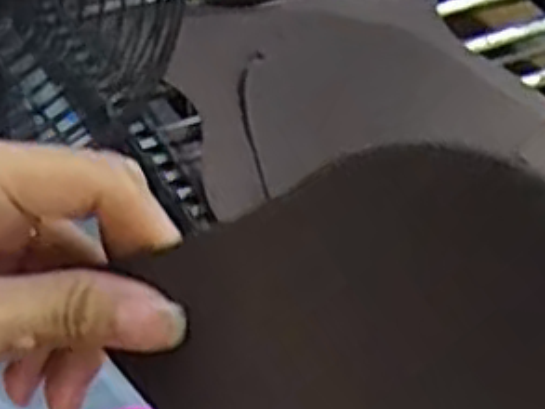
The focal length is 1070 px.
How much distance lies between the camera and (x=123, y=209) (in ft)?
0.871

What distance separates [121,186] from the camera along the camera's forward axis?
265mm

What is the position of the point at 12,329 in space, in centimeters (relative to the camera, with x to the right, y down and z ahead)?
(-6.4, 3.1, 26.4)

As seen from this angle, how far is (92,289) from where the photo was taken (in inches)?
10.69

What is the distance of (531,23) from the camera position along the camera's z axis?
877mm

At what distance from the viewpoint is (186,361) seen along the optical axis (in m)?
0.274

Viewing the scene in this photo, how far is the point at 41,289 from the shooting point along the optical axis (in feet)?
0.883

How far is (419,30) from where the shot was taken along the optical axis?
825mm

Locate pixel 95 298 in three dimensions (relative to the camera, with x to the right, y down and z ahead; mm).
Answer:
(-45, 24, 272)

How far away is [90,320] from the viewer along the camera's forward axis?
275 mm

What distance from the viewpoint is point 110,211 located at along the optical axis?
0.267 m
